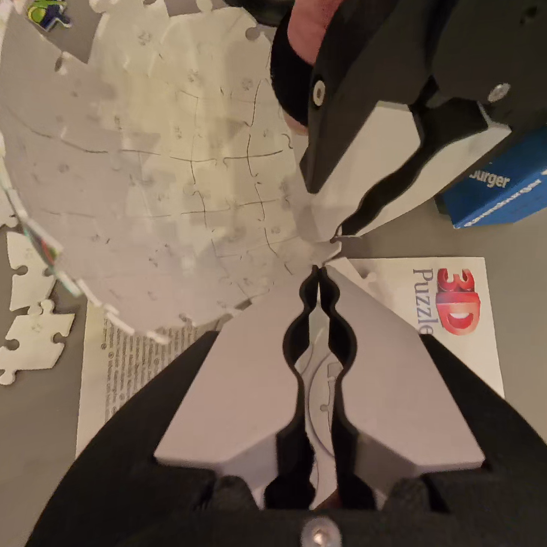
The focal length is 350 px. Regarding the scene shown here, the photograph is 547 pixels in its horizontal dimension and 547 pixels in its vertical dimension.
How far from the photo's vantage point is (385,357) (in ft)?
0.271

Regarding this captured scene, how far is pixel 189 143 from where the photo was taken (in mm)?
166

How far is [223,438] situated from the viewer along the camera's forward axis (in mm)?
67

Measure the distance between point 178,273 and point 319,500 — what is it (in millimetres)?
121

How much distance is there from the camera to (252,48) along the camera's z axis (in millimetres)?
156

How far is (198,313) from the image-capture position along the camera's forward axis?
142 millimetres

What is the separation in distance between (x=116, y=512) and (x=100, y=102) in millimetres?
123

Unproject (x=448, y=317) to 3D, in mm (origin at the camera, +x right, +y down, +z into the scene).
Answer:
(94, 24, 172)

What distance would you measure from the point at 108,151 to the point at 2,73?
0.041 m

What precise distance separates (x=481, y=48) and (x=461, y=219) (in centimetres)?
10.3

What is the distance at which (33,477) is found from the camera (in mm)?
164

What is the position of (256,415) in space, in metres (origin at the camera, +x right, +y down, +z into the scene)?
(-0.003, 0.030, 0.071)

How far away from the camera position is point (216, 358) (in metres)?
0.087

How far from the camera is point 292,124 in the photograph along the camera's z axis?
144mm

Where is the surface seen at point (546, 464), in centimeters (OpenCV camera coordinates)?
(5.0, 3.5, 5.5)

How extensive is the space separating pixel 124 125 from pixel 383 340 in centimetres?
12.0

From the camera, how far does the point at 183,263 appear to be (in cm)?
15.6

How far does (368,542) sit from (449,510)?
0.016m
